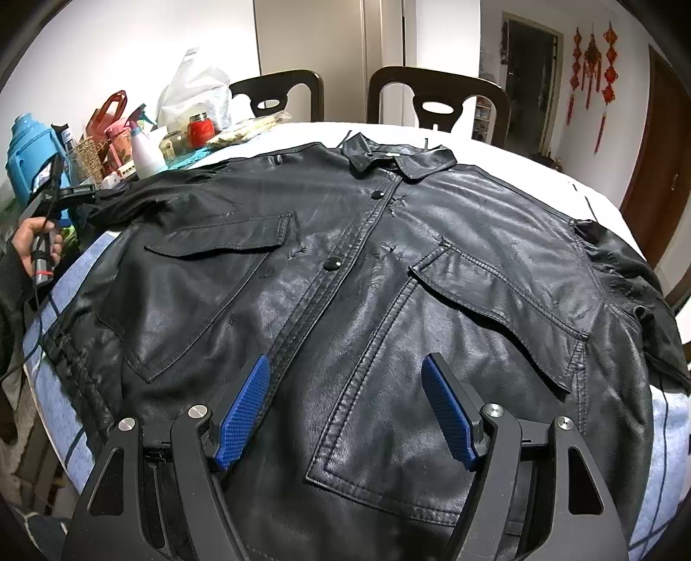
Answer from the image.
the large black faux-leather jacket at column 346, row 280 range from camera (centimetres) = 20.5
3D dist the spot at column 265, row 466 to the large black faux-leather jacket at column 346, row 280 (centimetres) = 14.3
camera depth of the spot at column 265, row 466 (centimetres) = 11.3
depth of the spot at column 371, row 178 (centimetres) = 33.4
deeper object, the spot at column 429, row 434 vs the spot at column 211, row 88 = spot at column 211, row 88
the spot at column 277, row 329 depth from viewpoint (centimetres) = 17.4
